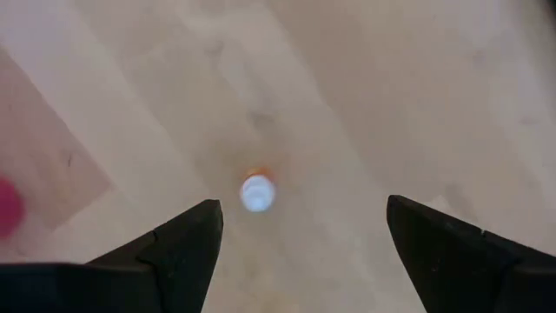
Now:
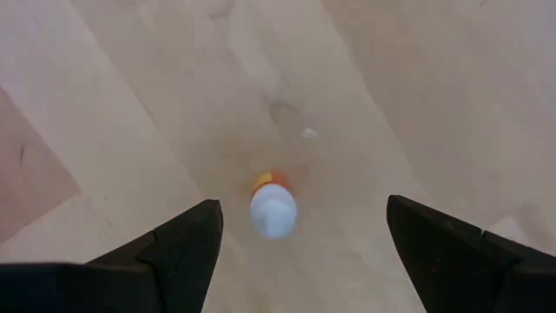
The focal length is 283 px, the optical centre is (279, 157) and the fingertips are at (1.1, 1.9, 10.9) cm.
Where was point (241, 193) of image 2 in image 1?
[235, 182]
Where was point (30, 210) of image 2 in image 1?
[76, 203]
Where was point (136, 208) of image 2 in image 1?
[157, 198]
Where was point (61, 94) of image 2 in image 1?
[98, 113]
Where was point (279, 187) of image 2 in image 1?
[263, 177]
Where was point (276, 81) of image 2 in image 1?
[259, 102]
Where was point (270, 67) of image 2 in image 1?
[254, 91]
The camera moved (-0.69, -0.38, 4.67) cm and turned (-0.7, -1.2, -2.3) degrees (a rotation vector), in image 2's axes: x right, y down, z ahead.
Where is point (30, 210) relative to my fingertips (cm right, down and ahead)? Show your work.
Same point in image 1: (76, 203)
Lens distortion: small
Without the rotation = (76, 203) rotated by (0.7, 1.2, 2.3) degrees = (84, 191)
Disparity in x = 84 - 30 = 54 px
Pixels from centre = 84 - 279 = -195 px
Depth = (focal length * move right - pixels from centre * move ahead) / disparity = (283 * (-0.69) - (-195) * 4.67) / 54 = (-195.27 - (-910.65)) / 54 = 715.38 / 54 = 13.2 cm
Right of the camera = (x - centre x) * depth / focal length = (30 - 279) * 13.2 / 283 = -11.6 cm
Down from the camera = (y - centre y) * depth / focal length = (210 - 157) * 13.2 / 283 = 2.5 cm
From the fingertips = (right, down, depth) - fingertips = (-11.6, 2.5, 13.2) - (1.1, 1.9, 10.9) = (-12.7, 0.6, 2.3) cm
Between the fingers? no
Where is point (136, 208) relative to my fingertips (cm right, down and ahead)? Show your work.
Same point in image 1: (157, 198)
Lens distortion: small
Without the rotation = (157, 198) rotated by (0.7, 1.2, 2.3) degrees = (163, 189)
Disparity in x = 163 - 136 = 27 px
Pixels from centre = 163 - 279 = -116 px
Depth = (focal length * move right - pixels from centre * move ahead) / disparity = (283 * (-0.69) - (-116) * 4.67) / 27 = (-195.27 - (-541.72)) / 27 = 346.45 / 27 = 12.8 cm
Right of the camera = (x - centre x) * depth / focal length = (136 - 279) * 12.8 / 283 = -6.5 cm
Down from the camera = (y - centre y) * depth / focal length = (208 - 157) * 12.8 / 283 = 2.3 cm
From the fingertips = (right, down, depth) - fingertips = (-6.5, 2.3, 12.8) - (1.1, 1.9, 10.9) = (-7.6, 0.4, 1.9) cm
Between the fingers? no
